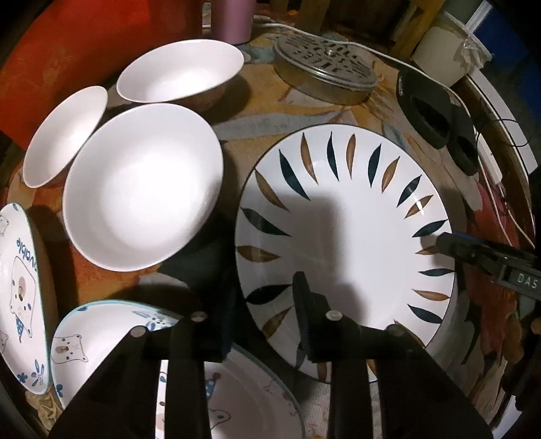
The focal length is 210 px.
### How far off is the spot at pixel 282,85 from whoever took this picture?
7.9 inches.

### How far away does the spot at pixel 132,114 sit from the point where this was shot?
4.1 inches.

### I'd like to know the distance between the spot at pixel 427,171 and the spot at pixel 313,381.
10.5 inches.

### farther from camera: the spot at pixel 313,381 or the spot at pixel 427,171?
The spot at pixel 427,171.

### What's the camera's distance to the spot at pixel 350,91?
7.3 inches.

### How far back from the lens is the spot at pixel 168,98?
6.1 inches.

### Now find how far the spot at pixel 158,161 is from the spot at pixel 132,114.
1.6 inches.

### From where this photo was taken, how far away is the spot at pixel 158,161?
4.9 inches.

